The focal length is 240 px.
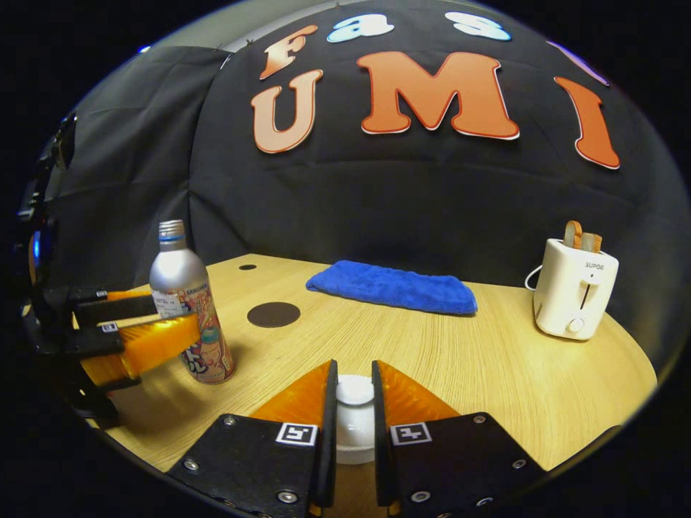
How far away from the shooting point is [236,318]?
1.066 feet

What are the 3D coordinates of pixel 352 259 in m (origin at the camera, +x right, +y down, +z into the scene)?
(0.017, 0.001, 0.563)

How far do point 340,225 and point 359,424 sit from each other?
1.618ft

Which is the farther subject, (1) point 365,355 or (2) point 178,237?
(1) point 365,355

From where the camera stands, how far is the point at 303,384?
11.4 cm

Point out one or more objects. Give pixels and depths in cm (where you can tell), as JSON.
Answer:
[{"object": "round dark coaster", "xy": [273, 315], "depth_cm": 33.9}, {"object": "white toaster", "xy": [573, 298]}, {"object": "table", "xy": [501, 374], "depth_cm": 18.3}, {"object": "bottle", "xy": [188, 306], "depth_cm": 16.1}, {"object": "folded blue towel", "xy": [392, 288], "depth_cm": 40.9}, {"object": "white teacup lid", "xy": [355, 392], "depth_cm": 10.8}]

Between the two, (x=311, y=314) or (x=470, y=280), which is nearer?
(x=311, y=314)

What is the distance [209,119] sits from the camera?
58.7cm

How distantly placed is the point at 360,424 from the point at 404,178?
46.2cm

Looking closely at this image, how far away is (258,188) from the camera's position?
1.966ft

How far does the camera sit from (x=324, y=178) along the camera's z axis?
1.682ft

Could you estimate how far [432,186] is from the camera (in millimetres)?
415

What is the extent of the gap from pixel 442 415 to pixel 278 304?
1.132ft

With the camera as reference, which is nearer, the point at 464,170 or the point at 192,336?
the point at 192,336

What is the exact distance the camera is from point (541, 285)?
0.292 meters

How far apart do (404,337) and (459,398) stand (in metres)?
0.131

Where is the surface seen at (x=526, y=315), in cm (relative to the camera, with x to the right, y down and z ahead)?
(31.8, 11.1, 29.7)

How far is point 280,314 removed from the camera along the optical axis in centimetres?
34.4
